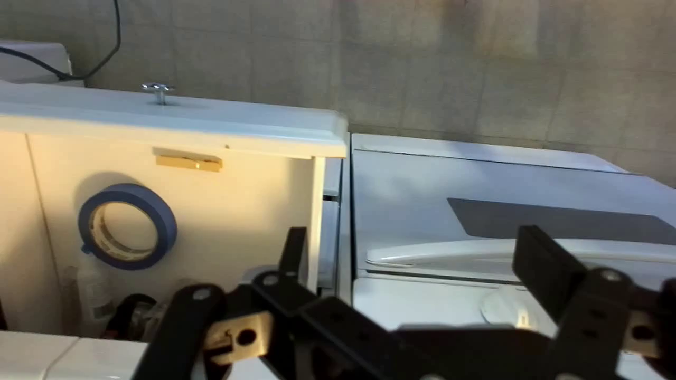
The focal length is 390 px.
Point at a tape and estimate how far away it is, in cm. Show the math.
Position in the image: (130, 259)
Endpoints: (108, 264), (146, 187)
Apparent size = √((146 − 108)² + (264 − 187)²) = 86 px
True size ≈ 11.0 cm
Distance = focal length × true size / apparent size = 390 × 11.0 / 86 = 49.9 cm
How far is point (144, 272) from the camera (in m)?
0.513
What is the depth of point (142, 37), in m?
1.105
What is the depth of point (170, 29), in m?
1.097
